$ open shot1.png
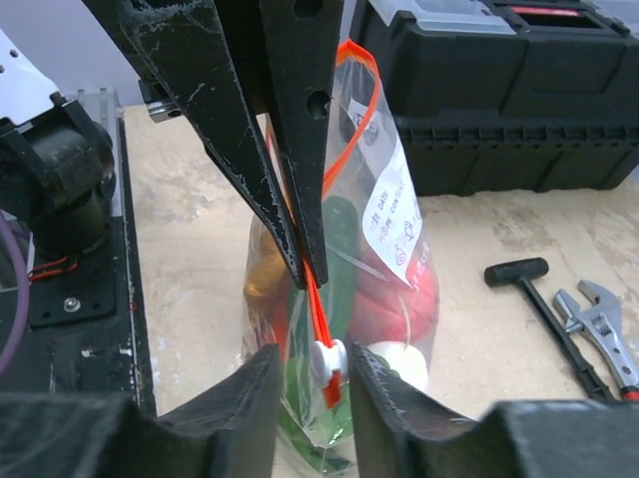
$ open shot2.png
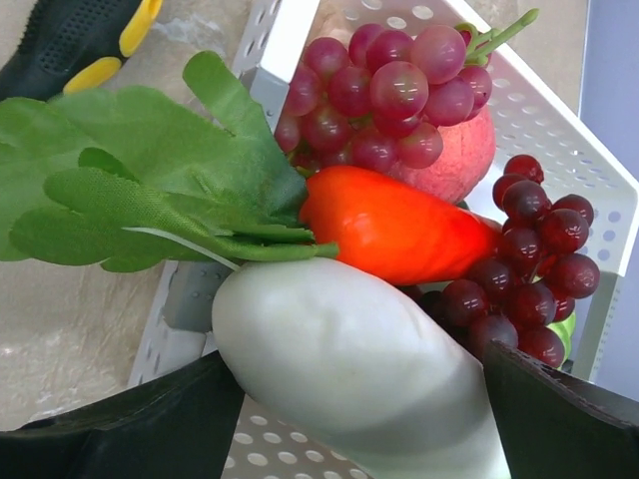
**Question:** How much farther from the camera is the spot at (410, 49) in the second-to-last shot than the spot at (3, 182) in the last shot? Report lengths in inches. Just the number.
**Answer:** 11.8

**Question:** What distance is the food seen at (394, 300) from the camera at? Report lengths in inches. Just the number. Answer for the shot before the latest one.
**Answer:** 9.4

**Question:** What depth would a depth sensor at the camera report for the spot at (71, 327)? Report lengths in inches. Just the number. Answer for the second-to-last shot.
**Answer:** 15.0

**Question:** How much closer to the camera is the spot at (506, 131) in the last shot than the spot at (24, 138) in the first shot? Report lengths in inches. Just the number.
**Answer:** 2.7

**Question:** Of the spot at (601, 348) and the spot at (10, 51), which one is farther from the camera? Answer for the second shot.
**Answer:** spot at (601, 348)

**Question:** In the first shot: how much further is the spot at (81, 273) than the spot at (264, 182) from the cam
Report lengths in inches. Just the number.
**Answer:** 10.5

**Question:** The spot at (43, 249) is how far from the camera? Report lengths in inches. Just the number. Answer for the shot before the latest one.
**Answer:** 16.0

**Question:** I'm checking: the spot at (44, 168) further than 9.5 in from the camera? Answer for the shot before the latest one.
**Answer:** Yep

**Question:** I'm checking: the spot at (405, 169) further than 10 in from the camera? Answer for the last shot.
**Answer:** Nope

